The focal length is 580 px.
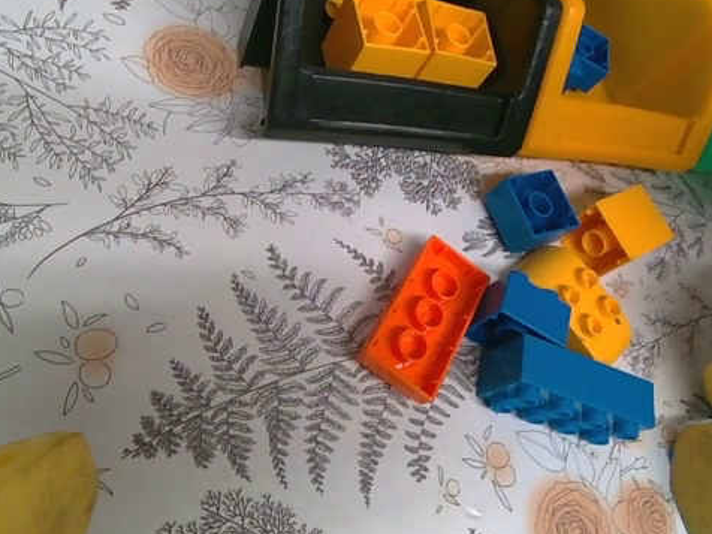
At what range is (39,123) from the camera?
0.22 metres

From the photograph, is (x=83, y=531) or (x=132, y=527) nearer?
(x=83, y=531)

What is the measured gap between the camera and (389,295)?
0.24 meters

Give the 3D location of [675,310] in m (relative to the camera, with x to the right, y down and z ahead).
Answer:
(0.171, 0.023, 0.306)

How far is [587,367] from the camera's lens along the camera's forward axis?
228 millimetres

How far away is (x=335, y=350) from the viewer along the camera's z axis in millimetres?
226

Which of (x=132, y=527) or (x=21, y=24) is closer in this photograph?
(x=132, y=527)

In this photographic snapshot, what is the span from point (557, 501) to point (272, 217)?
0.16 meters

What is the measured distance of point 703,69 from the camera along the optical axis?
0.973ft

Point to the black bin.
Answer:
(382, 114)

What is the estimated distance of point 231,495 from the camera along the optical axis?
0.19 meters

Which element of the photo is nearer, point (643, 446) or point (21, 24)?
point (21, 24)

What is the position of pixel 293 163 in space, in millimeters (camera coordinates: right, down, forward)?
(-27, -45, 252)

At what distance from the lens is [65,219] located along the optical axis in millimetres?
207

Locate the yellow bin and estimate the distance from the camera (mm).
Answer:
[620, 136], 285 mm

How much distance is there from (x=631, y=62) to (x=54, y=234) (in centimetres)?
32.1

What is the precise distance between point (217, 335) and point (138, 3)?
154 millimetres

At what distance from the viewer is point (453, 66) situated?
0.26 metres

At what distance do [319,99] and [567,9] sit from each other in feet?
0.37
